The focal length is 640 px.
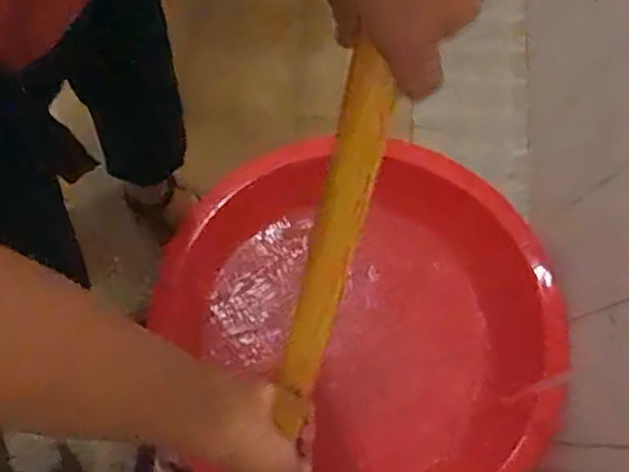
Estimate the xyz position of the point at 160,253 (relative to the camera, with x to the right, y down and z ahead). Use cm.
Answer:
(-30.6, 3.5, 126.1)

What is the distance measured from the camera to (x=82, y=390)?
118.6 centimetres

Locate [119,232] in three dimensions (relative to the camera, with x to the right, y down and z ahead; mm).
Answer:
(-385, -5, 1259)

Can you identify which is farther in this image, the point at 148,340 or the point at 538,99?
the point at 538,99

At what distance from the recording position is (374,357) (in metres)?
1.248

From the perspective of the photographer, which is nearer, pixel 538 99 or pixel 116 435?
pixel 116 435

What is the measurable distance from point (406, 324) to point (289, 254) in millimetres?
265

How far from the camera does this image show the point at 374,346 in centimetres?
125.3

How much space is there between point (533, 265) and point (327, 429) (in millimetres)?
472

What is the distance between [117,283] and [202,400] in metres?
0.284

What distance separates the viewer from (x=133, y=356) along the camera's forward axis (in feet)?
3.988

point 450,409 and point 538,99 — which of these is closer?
point 450,409

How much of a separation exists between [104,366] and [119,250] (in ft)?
0.743

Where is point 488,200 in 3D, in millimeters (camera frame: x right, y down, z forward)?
(324, -66, 1209)

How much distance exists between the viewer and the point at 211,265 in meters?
1.276

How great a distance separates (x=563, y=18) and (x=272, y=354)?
868 millimetres

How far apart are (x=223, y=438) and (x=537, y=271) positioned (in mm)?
648

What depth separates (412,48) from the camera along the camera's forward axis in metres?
0.282

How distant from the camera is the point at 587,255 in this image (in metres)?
1.291

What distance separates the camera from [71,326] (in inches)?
47.64

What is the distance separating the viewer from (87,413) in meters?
1.169
